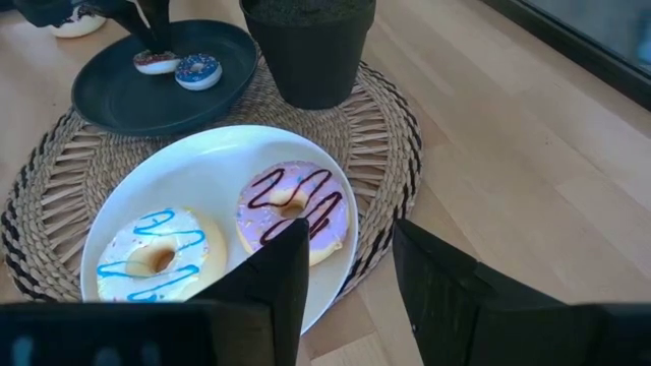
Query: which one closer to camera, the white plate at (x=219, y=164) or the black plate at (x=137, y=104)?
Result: The white plate.
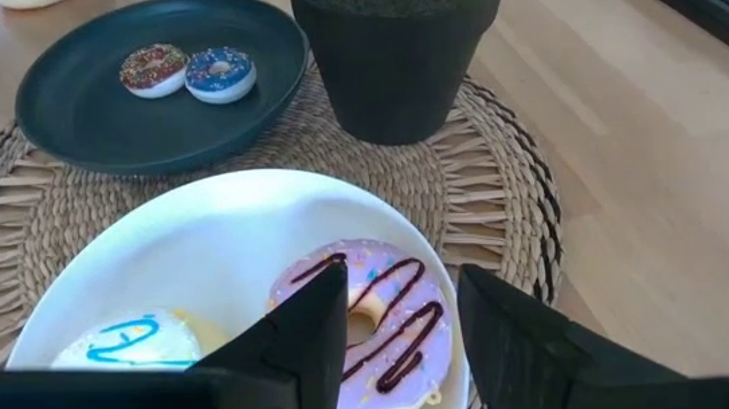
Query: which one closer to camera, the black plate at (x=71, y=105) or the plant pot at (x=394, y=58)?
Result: The plant pot.
